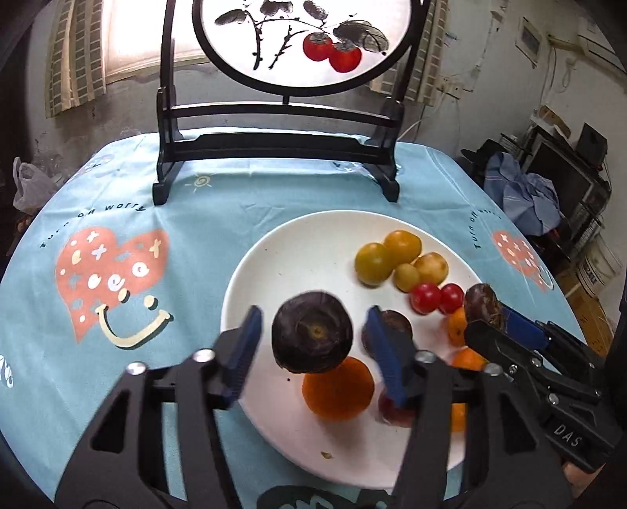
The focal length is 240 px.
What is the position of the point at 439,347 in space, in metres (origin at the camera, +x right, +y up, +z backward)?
(0.116, -0.092, -0.187)

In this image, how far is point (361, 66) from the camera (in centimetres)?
24.9

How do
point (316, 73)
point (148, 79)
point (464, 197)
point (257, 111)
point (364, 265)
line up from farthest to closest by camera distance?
1. point (148, 79)
2. point (464, 197)
3. point (257, 111)
4. point (316, 73)
5. point (364, 265)

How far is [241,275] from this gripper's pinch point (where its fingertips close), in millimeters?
71

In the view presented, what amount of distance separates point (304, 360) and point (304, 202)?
234 mm

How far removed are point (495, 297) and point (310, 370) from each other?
119 mm

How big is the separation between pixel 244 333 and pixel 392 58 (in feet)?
1.147

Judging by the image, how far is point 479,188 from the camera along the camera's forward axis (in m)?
0.463

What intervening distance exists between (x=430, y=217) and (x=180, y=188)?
1.199 ft

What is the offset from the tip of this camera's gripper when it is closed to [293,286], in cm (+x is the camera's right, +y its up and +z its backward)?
(-1.8, 0.1, -7.9)

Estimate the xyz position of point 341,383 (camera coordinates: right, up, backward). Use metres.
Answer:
(0.016, -0.078, -0.123)

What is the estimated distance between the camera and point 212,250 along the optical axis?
0.733 ft

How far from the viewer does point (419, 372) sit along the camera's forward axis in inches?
2.80

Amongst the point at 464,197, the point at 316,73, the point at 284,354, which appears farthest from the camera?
the point at 464,197

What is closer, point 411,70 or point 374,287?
point 374,287

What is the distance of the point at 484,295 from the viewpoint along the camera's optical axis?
0.382 ft

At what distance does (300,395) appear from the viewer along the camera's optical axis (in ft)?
0.470

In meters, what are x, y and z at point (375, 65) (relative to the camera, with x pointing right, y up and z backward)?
(0.083, 0.244, -0.245)

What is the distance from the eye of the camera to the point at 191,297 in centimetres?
18.5

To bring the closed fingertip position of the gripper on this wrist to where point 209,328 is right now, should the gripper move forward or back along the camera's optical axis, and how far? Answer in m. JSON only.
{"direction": "forward", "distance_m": 0.040}

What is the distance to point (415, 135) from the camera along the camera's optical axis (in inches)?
38.05

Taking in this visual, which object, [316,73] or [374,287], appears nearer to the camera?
[374,287]

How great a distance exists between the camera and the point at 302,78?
26.5 cm

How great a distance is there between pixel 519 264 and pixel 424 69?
78.1 centimetres

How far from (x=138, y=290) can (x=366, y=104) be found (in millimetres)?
1012

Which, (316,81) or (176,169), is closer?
(316,81)

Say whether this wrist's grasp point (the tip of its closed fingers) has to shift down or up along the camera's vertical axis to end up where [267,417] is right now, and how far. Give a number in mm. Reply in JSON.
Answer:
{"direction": "down", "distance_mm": 63}
